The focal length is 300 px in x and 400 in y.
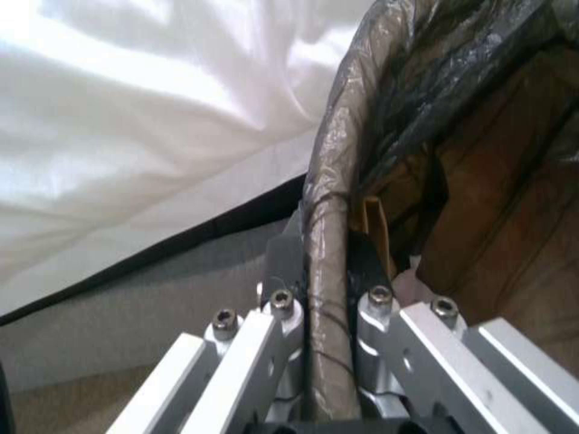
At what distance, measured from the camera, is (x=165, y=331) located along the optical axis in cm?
46.9

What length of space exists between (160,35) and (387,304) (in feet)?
0.771

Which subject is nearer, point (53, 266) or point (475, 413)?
point (475, 413)

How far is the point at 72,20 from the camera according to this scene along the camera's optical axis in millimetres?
215

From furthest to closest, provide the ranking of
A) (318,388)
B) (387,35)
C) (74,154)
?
(74,154) > (387,35) > (318,388)

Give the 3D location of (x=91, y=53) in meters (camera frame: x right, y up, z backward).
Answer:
(-0.153, 0.097, -0.225)

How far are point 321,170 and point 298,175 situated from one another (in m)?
0.233

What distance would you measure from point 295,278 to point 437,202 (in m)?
0.143

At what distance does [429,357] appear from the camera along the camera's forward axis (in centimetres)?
7.3

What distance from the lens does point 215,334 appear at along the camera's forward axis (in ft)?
0.305

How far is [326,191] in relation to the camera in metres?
0.108

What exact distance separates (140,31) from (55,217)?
15.0cm

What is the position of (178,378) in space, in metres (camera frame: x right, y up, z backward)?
(-0.029, -0.031, -0.076)

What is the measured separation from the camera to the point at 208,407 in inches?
2.60

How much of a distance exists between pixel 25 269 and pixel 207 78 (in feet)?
0.758

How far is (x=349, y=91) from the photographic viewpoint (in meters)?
0.114

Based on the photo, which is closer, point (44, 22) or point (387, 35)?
point (387, 35)

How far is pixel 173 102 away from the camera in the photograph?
25.4 cm

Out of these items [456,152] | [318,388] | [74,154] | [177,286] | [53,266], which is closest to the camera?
[318,388]

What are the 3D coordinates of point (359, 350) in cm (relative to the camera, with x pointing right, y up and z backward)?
(2.4, -3.3, -9.9)

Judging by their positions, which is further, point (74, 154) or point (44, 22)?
point (74, 154)

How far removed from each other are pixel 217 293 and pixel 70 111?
0.261 metres

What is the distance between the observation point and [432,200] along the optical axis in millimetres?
205
